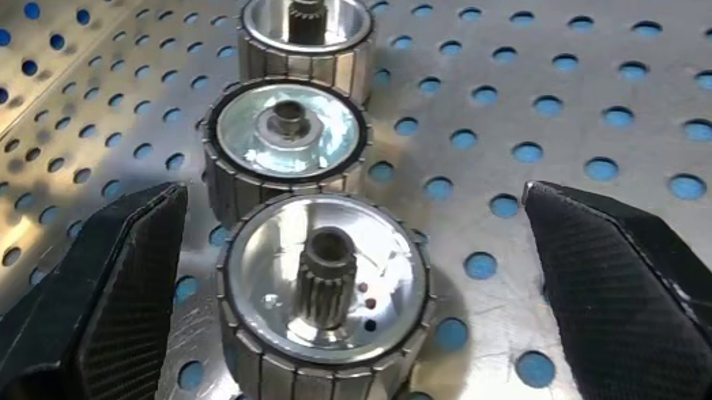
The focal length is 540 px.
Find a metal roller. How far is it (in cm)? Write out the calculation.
Pixel: (324, 302)
Opposite edges: (221, 319), (432, 303)
Apparent size = sqrt((432 - 221)^2 + (319 - 303)^2) = 212 px
Physical size: about 3.5 cm
Distance = focal length * physical size / apparent size = 540 * 3.5 / 212 = 8.9 cm
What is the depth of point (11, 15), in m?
0.189
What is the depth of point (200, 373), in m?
0.114
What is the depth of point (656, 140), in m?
0.118
